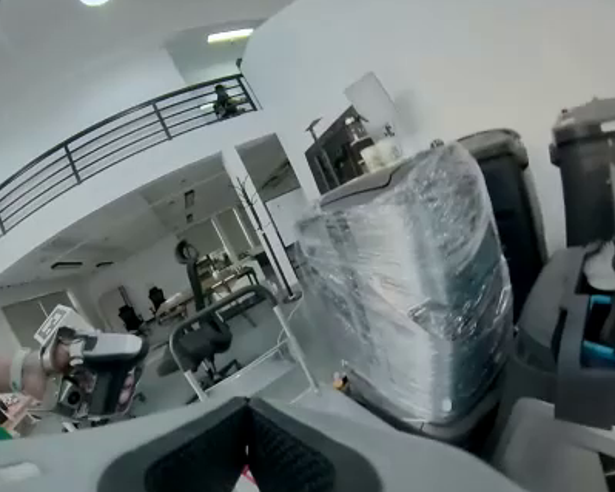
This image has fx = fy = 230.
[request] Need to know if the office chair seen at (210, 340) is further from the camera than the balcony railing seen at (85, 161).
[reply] No
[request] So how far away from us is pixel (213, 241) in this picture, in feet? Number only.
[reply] 19.7
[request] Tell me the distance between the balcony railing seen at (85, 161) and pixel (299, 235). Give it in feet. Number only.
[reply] 12.0
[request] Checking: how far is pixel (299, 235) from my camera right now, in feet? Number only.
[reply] 3.3
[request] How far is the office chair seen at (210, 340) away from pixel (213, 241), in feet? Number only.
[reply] 16.6
